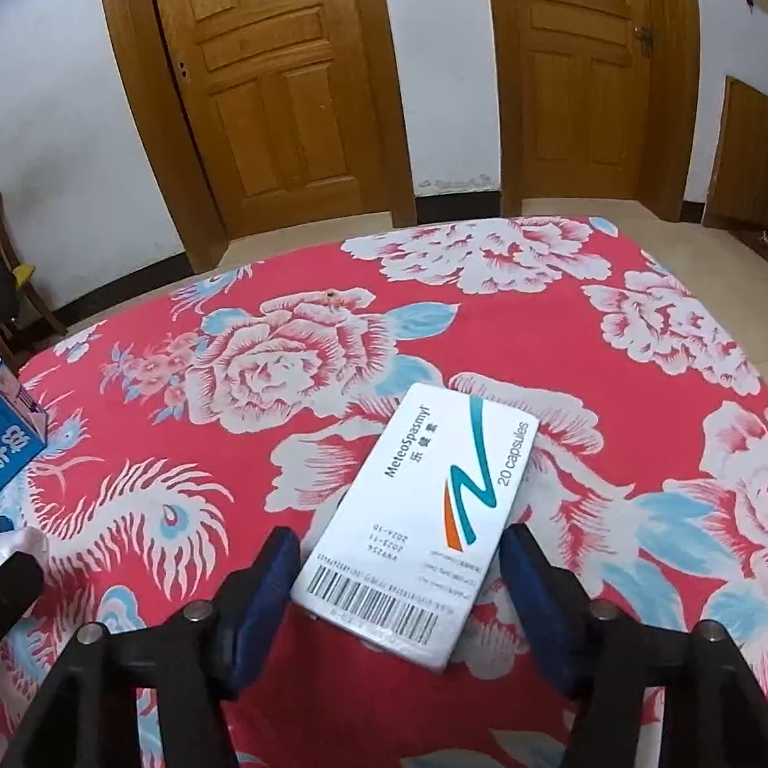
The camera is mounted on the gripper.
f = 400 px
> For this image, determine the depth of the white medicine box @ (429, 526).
11.5 cm
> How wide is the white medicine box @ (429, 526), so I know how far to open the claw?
4.9 cm
